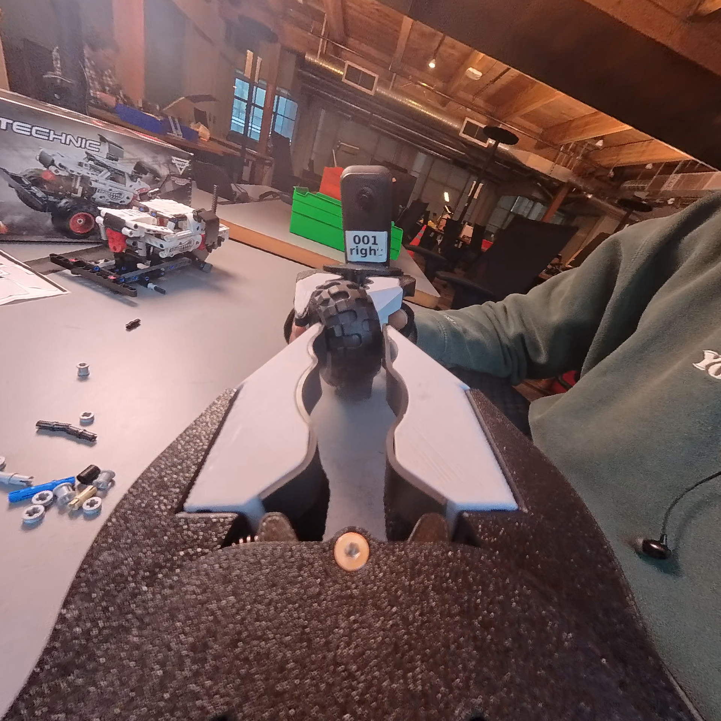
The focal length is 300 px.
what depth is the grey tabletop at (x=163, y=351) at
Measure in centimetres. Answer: 28.3
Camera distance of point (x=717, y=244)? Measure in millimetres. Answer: 269
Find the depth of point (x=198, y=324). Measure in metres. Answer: 0.338
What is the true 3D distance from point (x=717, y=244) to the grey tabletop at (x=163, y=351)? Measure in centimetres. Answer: 51.1
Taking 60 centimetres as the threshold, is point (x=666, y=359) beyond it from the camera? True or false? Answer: false
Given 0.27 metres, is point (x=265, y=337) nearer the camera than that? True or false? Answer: false
